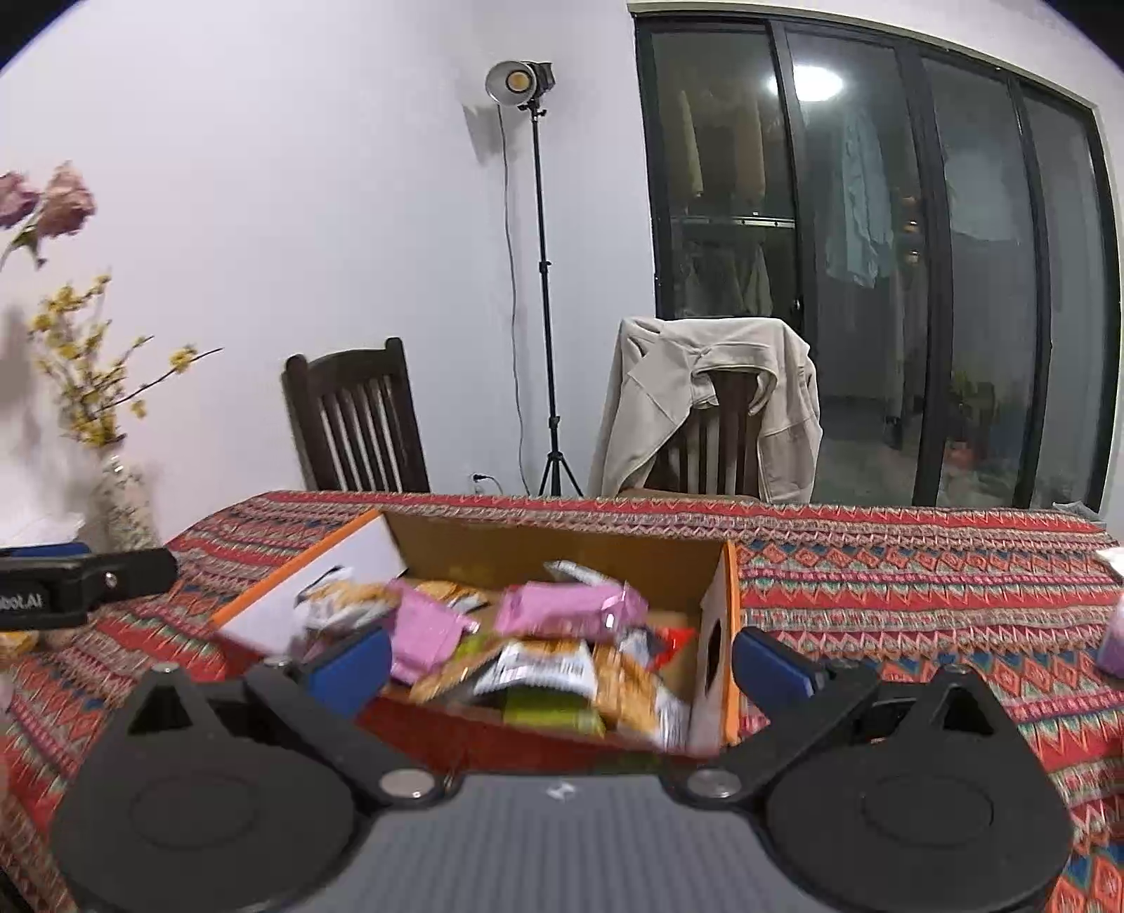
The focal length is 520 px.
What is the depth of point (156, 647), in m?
0.371
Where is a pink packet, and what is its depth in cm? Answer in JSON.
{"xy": [548, 609], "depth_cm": 29.9}
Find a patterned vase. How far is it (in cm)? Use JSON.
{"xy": [123, 496], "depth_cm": 43.0}
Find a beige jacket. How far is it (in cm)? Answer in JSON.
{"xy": [661, 362], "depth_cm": 123.2}
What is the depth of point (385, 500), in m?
0.738
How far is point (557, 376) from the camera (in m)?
1.840
